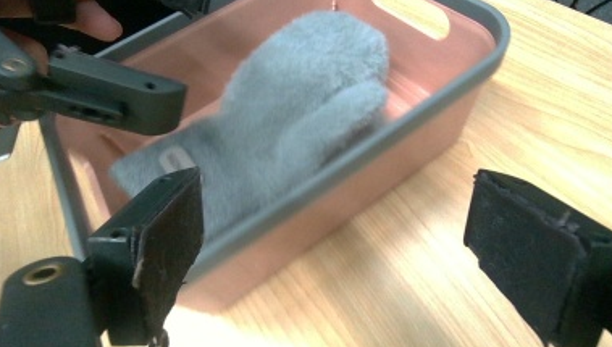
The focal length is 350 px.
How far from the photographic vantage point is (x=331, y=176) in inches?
6.77

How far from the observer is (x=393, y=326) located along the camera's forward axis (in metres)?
0.21

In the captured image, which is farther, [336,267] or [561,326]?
[336,267]

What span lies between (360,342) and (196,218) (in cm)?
15.9

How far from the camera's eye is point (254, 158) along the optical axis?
0.767ft

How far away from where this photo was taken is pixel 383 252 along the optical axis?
0.23 metres

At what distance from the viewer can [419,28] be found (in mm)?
268

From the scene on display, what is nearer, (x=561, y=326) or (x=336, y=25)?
(x=561, y=326)

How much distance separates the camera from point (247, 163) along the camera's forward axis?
23.3 centimetres

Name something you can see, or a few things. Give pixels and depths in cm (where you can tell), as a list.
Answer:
- mitten [297, 102]: 24.3 cm
- bin [410, 142]

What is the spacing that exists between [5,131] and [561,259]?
0.45m

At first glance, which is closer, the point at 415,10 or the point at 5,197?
the point at 5,197

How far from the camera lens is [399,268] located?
225 mm

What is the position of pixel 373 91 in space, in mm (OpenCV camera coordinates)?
(43, -53, 226)

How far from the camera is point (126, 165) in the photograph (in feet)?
0.78

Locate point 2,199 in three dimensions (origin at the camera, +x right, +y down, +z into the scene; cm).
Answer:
(-26.7, 2.3, 30.1)

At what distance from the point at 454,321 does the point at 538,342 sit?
0.141ft

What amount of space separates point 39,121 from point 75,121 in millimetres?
21
